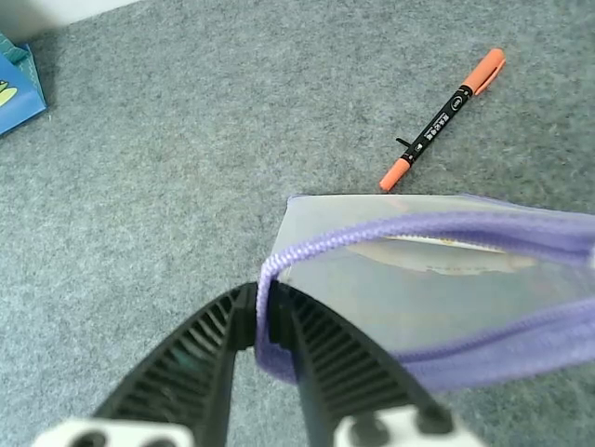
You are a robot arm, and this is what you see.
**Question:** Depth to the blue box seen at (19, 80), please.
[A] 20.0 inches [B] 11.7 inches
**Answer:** B

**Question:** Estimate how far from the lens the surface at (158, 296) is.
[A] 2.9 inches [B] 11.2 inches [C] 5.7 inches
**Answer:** B

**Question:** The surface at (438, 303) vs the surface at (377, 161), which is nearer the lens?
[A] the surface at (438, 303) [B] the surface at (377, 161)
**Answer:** A

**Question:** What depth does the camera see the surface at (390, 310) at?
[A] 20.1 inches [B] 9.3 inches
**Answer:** B

